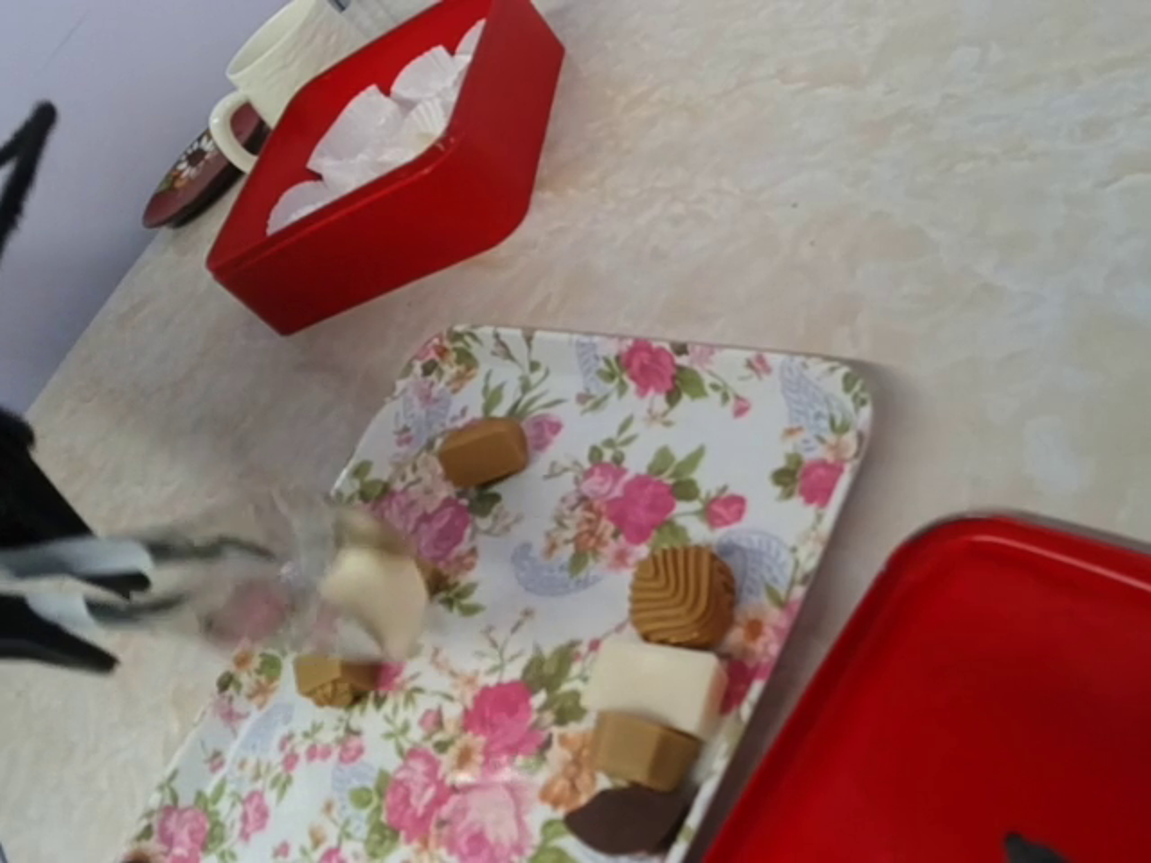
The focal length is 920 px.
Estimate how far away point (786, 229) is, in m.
0.331
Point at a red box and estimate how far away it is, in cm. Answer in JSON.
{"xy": [414, 205], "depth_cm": 41.9}
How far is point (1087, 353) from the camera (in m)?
0.235
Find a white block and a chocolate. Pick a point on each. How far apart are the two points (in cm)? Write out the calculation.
White block: pixel (655, 684), depth ≈ 23.3 cm
Chocolate: pixel (682, 596), depth ≈ 24.1 cm
Difference in the image plane ≈ 2.3 cm
Depth difference = 24.1 - 23.3 = 0.8 cm
Total distance = sqrt(difference in the image plane^2 + depth difference^2) = sqrt(2.3^2 + 0.8^2) = 2.4 cm
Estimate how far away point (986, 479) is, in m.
0.233
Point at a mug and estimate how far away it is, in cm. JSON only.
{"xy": [270, 72], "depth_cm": 59.8}
